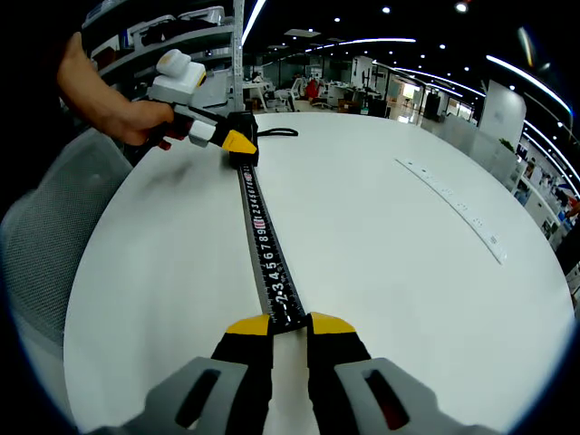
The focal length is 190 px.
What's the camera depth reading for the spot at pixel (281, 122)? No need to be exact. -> Seen from the camera, the spot at pixel (281, 122) lies at a depth of 506 mm.
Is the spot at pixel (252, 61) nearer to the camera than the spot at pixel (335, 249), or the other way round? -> Comparing the spot at pixel (335, 249) and the spot at pixel (252, 61), the smaller distance from the camera belongs to the spot at pixel (335, 249).
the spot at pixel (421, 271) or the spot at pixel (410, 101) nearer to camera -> Between the spot at pixel (421, 271) and the spot at pixel (410, 101), the one more in the foreground is the spot at pixel (421, 271).
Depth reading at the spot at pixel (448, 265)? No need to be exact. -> The range from the camera to the spot at pixel (448, 265) is 163 mm.
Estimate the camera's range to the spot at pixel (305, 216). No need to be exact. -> Seen from the camera, the spot at pixel (305, 216) lies at a depth of 213 mm.
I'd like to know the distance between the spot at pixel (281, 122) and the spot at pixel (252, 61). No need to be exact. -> Measured in 3D, the distance from the spot at pixel (281, 122) to the spot at pixel (252, 61) is 5919 mm.
